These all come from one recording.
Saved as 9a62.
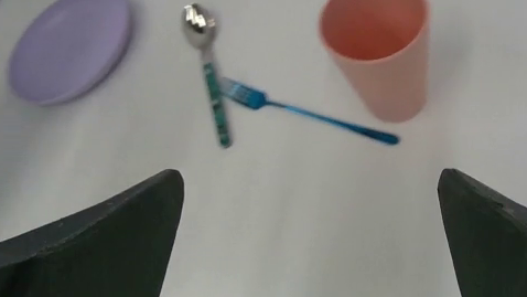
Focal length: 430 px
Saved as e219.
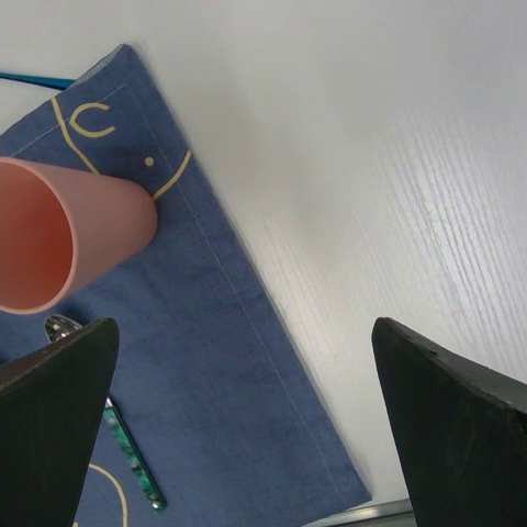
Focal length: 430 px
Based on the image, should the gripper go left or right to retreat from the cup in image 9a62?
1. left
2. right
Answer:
1
